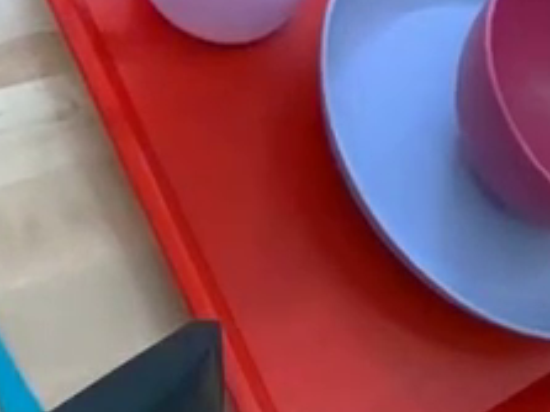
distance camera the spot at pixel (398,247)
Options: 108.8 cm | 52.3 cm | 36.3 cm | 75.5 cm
36.3 cm
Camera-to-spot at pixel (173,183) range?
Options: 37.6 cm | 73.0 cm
37.6 cm
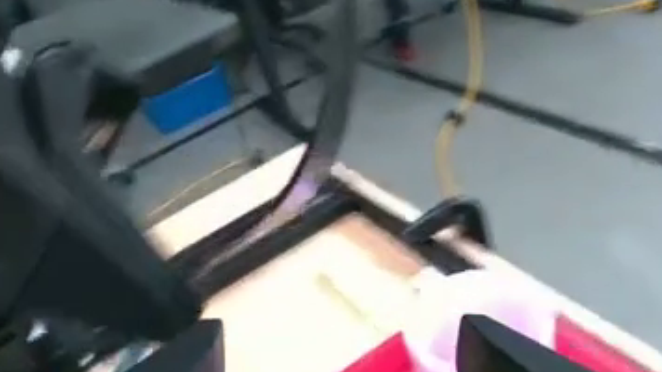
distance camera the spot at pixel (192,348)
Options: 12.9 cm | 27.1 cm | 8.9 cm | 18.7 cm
8.9 cm
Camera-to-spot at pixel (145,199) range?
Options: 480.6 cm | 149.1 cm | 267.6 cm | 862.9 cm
267.6 cm
